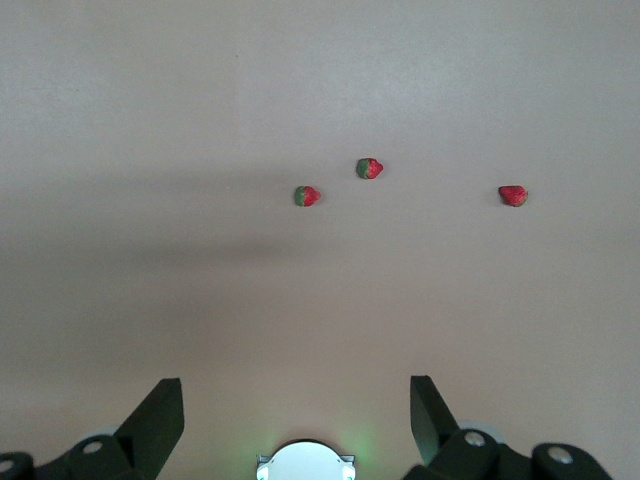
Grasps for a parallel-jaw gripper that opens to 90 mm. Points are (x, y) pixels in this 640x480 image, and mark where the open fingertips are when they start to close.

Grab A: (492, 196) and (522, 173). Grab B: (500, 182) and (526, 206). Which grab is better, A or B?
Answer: B

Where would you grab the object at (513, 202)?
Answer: [[505, 210], [521, 179]]

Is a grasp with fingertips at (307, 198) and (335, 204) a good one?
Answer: No

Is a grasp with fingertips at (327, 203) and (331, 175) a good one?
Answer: No

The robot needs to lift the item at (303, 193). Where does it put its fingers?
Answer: [[290, 192], [325, 197]]

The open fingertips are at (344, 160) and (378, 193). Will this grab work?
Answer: No

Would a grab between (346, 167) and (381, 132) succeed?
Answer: No

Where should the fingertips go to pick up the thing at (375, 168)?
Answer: [[357, 180], [382, 155]]

